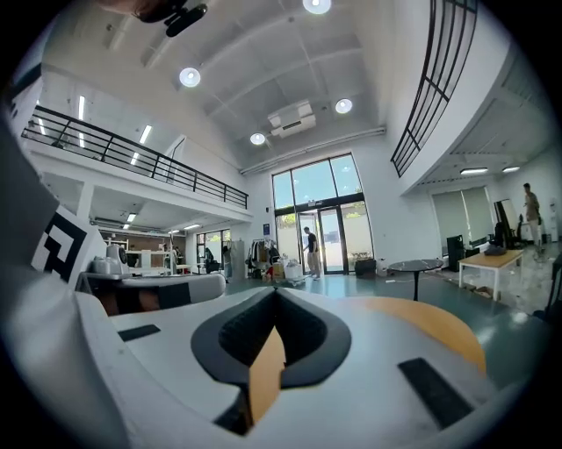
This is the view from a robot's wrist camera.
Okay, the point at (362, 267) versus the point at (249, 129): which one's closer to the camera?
The point at (362, 267).

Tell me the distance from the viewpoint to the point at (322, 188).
About 4.48 m.

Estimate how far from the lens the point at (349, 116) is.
About 3.59 m.

